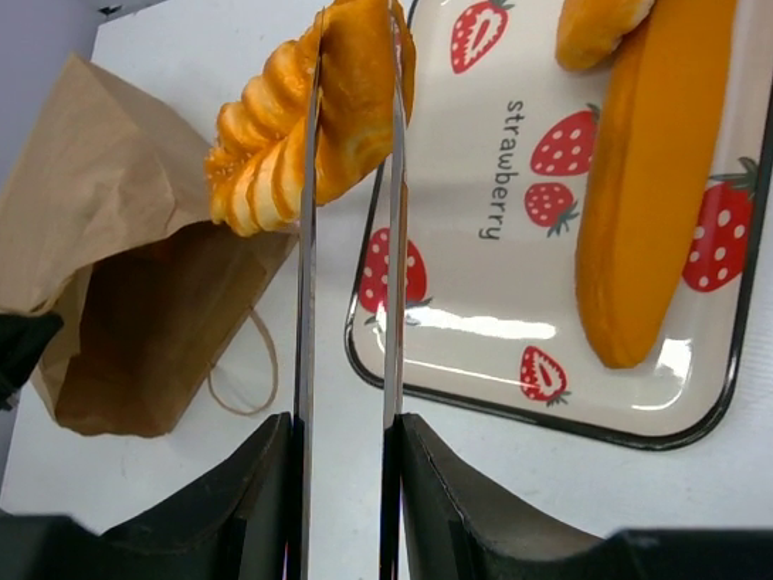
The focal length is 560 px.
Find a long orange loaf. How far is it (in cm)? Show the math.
Location: (658, 129)
Opposite edges: (594, 156), (707, 179)
Apparent size = √((707 − 594)² + (179 − 156)²) = 115 px
True size ≈ 6.5 cm
Distance = focal length × true size ÷ apparent size = 560 × 6.5 ÷ 115 = 31.7 cm
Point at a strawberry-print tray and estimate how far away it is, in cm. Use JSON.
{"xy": [501, 132], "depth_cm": 41.9}
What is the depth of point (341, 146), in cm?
24.0
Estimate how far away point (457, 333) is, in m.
0.415
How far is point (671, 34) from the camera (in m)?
0.314
